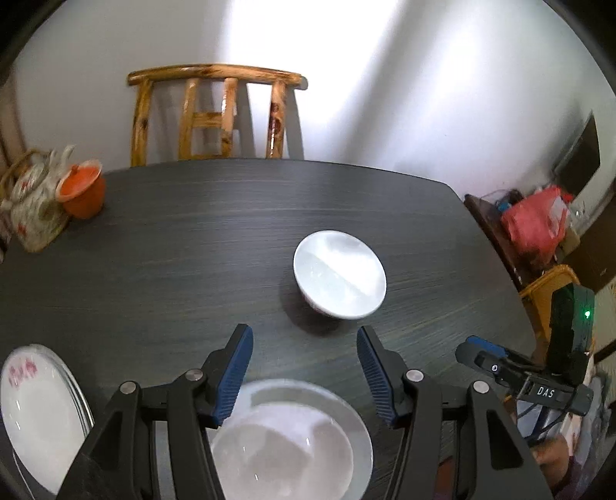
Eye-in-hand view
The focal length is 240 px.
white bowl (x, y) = [340, 274]
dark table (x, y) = [193, 239]
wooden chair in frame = yes
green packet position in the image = not in this picture
